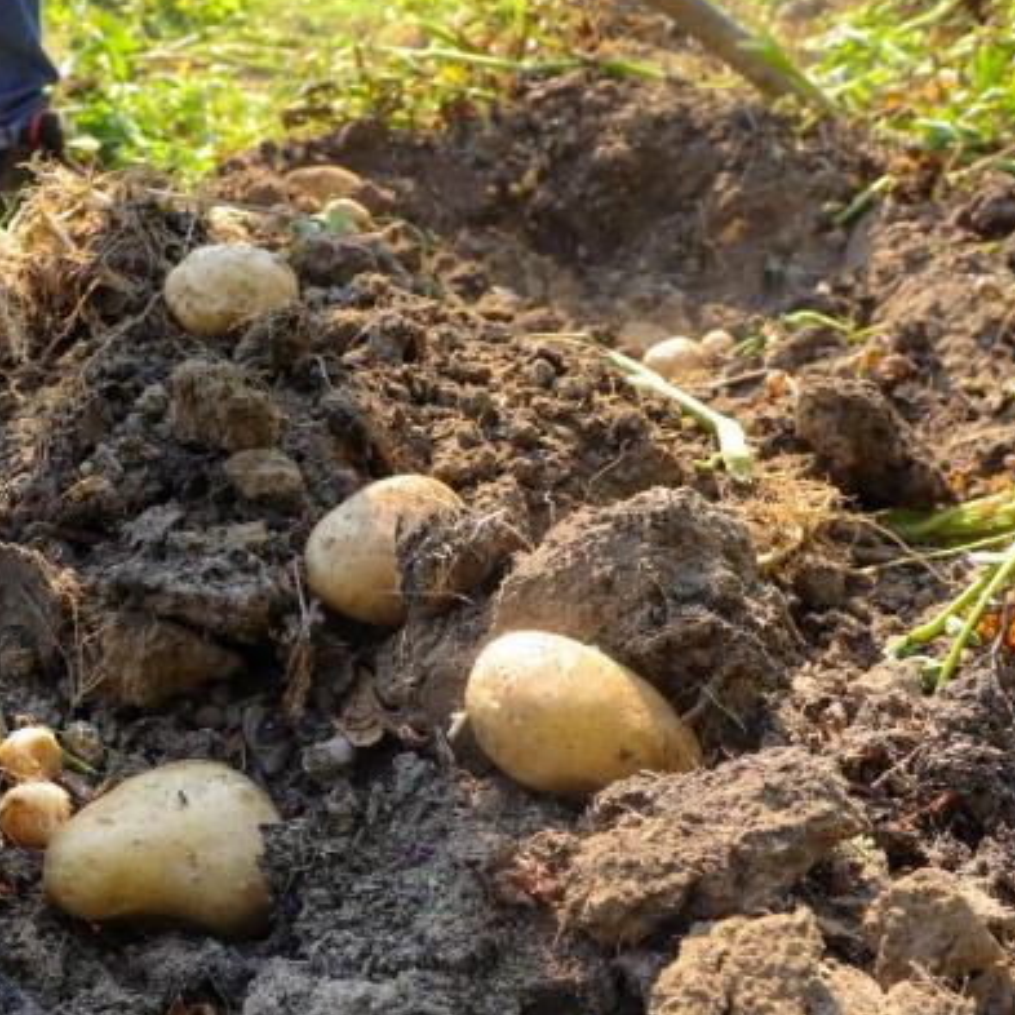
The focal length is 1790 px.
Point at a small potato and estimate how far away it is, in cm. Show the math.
Location: (569, 716)
Edge pixels: (468, 680), (698, 760)
Size in pixels = √((698 − 468)² + (760 − 680)²) = 244 px
Physical size ≈ 9.2 cm
Depth = focal length × physical size ÷ size in pixels = 1790 × 9.2 ÷ 244 = 67.5 cm
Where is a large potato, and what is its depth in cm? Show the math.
Location: (166, 850)
Edge pixels: (45, 866), (277, 820)
Size in pixels = √((277 − 45)² + (866 − 820)²) = 237 px
Physical size ≈ 9.0 cm
Depth = focal length × physical size ÷ size in pixels = 1790 × 9.0 ÷ 237 = 68.0 cm
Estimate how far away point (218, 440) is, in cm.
84.2
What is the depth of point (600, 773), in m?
0.677
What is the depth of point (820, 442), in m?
0.872
